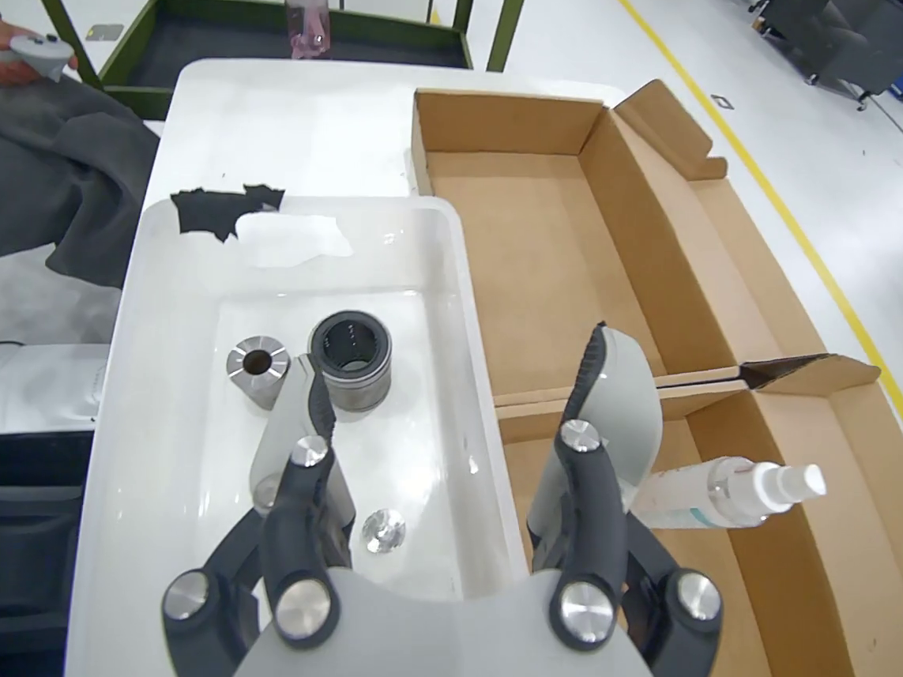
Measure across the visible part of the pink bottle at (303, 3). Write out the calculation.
Actual span ≈ 7.5 cm
Edges: (284, 5), (328, 1)
Span in pixels = √((328 − 284)² + (5 − 1)²) = 44 px
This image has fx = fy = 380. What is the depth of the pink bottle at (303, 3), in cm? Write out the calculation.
Depth = focal length × actual span / span in pixels = 380 × 7.5 / 44 = 64.8 cm
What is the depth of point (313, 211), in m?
0.247
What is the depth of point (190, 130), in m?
0.386
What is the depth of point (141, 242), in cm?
21.6
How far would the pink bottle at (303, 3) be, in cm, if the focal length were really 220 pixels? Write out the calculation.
Depth = focal length × actual span / span in pixels = 220 × 7.5 / 44 = 37.5 cm
